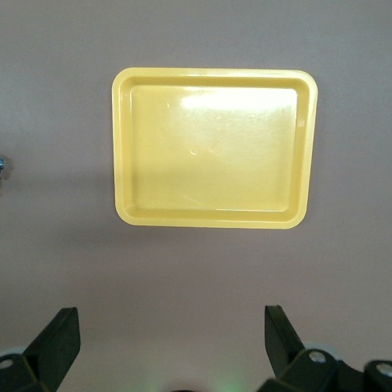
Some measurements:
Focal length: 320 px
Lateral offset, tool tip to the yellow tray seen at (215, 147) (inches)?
2.1 to the right
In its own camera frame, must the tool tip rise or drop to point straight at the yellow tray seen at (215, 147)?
up
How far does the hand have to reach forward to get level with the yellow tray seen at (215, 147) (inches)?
15.7
